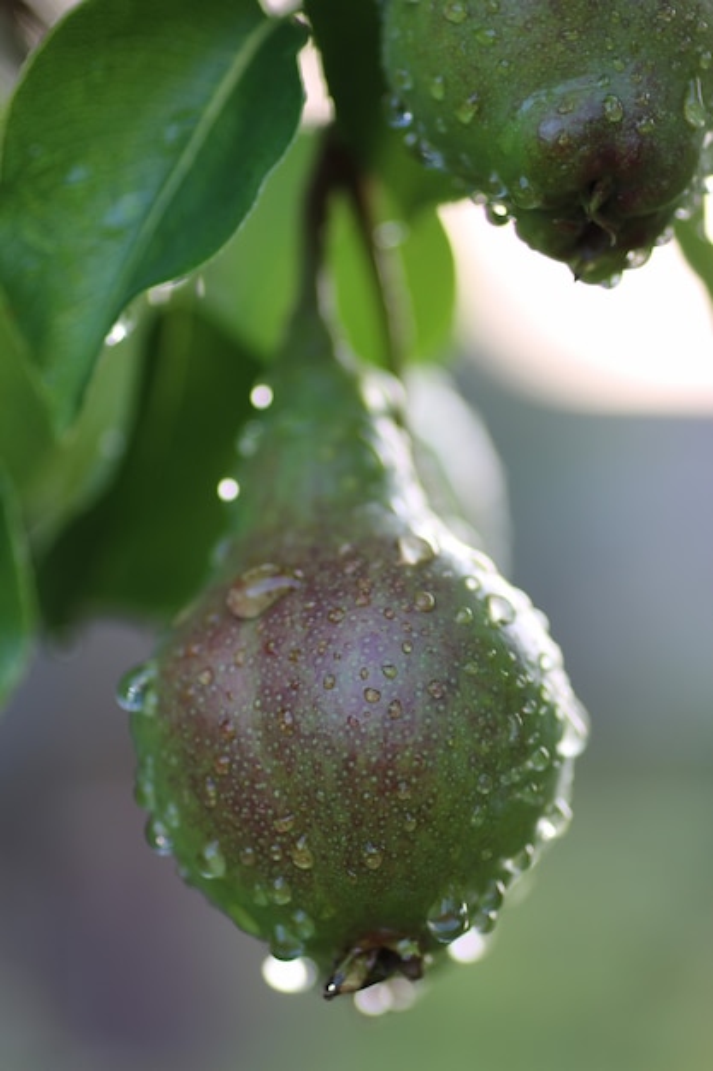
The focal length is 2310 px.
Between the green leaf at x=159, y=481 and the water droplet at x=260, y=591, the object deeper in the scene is the green leaf.
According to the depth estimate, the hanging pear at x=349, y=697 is 192 millimetres from the camera.
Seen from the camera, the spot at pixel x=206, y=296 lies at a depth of 283 millimetres.
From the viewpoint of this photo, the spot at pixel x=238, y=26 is 212 millimetres away.
